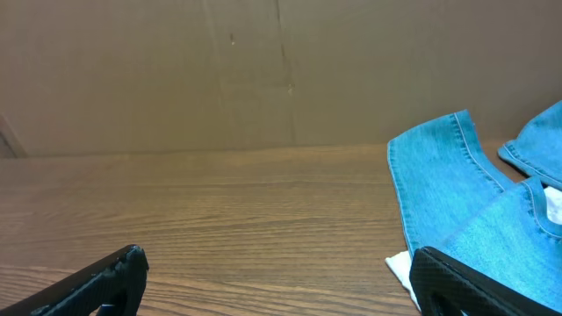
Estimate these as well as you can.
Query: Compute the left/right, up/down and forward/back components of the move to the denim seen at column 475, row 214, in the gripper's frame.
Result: The gripper should go 23.7cm right, 13.4cm down and 21.1cm forward.
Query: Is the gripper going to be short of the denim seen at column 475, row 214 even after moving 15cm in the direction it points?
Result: yes
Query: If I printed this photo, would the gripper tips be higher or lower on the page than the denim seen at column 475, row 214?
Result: The gripper tips are lower in the photo.
